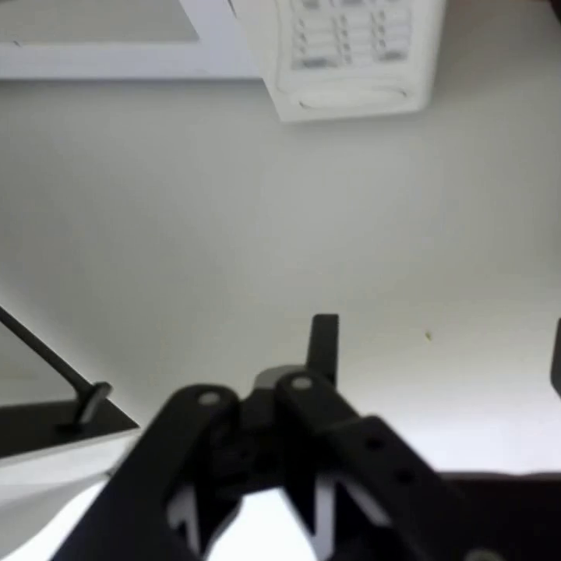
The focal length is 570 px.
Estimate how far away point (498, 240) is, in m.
0.361
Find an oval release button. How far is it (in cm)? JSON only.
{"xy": [325, 98], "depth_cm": 34.6}
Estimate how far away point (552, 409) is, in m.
0.344
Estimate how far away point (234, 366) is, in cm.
35.8
